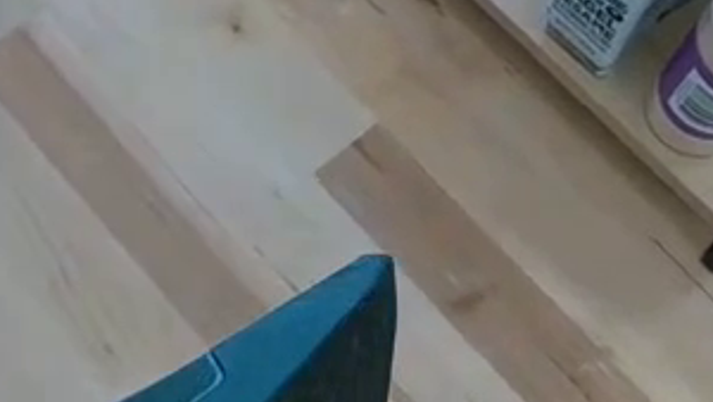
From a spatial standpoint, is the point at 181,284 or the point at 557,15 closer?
the point at 557,15

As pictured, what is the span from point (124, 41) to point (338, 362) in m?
0.374

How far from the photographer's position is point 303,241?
1.276 feet

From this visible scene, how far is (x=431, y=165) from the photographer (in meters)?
0.398

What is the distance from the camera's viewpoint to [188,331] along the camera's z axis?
1.242 feet

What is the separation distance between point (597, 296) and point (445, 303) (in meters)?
0.076

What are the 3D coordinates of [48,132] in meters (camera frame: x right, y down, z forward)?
(-0.146, -0.035, 0.411)

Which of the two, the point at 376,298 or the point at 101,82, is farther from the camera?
the point at 101,82

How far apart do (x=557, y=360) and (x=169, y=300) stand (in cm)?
18.4

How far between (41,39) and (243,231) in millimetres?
148

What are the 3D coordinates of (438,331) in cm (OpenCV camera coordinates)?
(4.1, 6.2, 37.2)

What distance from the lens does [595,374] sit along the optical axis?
0.362 m

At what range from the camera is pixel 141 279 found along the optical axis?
387mm

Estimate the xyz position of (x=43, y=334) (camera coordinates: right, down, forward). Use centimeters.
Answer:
(-13.6, 5.9, 38.2)

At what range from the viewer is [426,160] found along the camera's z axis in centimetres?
39.9

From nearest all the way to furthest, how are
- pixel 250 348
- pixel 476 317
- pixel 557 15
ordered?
pixel 250 348
pixel 557 15
pixel 476 317

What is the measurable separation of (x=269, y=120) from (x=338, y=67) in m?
0.046

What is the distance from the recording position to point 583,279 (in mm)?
376

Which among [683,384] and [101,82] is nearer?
[683,384]

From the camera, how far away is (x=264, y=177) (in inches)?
15.74

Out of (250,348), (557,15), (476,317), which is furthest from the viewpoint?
(476,317)

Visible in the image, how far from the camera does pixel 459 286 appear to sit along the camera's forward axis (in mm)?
378

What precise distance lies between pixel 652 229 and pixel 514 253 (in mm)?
75
